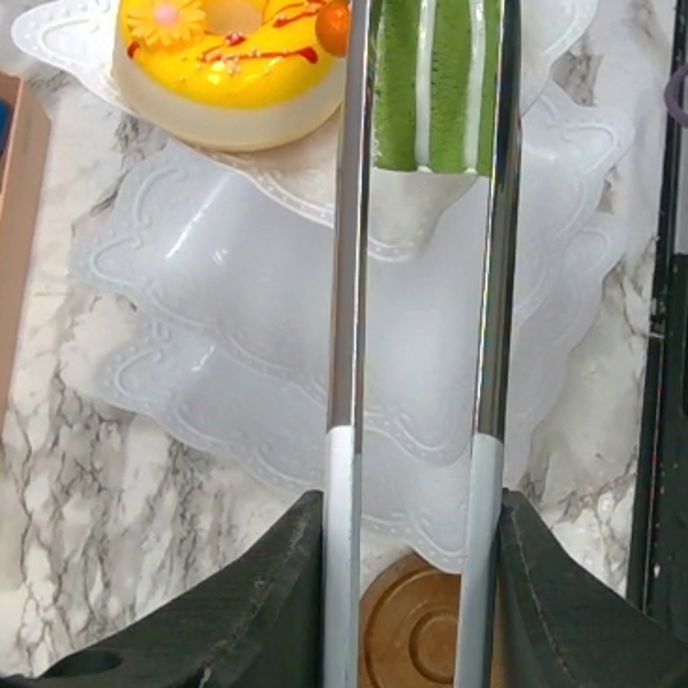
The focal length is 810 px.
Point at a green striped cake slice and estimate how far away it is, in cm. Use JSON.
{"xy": [437, 45], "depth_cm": 14.0}
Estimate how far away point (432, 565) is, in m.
0.459
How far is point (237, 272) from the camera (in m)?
0.360
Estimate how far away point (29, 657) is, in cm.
43.9
